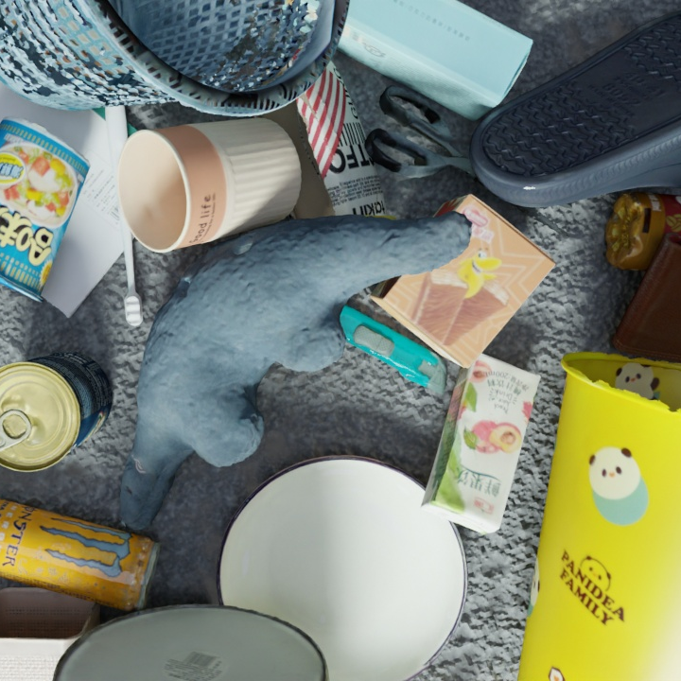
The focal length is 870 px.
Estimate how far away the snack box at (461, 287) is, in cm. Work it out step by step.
Endpoints: (508, 221), (415, 335)
Physical span: about 10.6 cm
Span in pixels = sqrt((508 - 415)^2 + (335 - 221)^2) = 147 px
Depth = focal length * physical span / span in pixels = 870 * 10.6 / 147 = 62.7 cm
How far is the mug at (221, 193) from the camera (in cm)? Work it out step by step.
Endpoints: (118, 185), (300, 185)
Physical span: about 13.1 cm
Span in pixels = 300 - 118 = 182 px
Depth = focal length * physical span / span in pixels = 870 * 13.1 / 182 = 62.6 cm
